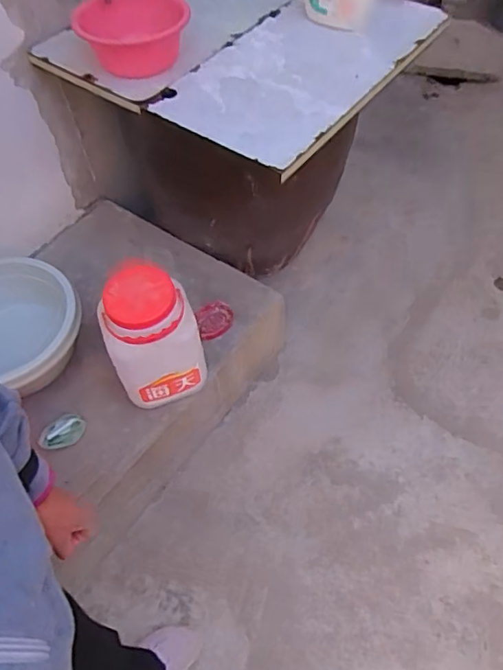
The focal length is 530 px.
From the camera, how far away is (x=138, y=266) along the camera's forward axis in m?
1.092

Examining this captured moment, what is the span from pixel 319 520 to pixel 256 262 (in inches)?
29.51

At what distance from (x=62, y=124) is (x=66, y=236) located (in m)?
0.323

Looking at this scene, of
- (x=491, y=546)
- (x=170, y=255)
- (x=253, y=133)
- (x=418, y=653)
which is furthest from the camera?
(x=170, y=255)

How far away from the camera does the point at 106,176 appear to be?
1494 millimetres

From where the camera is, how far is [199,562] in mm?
1272

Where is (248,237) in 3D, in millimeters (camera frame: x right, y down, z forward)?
(-8, -261, 1436)

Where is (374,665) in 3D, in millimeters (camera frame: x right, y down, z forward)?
(263, 708, 1144)

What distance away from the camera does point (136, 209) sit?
61.97 inches

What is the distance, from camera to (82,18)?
3.933ft

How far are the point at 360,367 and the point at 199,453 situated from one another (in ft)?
1.736

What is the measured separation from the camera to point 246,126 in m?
1.046

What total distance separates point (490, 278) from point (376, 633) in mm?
1111

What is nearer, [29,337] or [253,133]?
[253,133]

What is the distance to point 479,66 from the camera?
90.90 inches

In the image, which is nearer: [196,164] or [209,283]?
[196,164]

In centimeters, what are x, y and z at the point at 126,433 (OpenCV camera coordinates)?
(-27.8, 21.8, 118.3)

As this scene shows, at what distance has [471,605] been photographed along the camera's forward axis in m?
1.204

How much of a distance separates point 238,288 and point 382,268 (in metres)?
0.584

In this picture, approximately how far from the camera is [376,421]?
147.2 cm

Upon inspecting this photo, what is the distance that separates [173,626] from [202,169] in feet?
3.439

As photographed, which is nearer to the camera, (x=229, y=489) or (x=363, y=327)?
(x=229, y=489)

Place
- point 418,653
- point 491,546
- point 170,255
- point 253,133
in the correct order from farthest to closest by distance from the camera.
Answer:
point 170,255
point 491,546
point 418,653
point 253,133
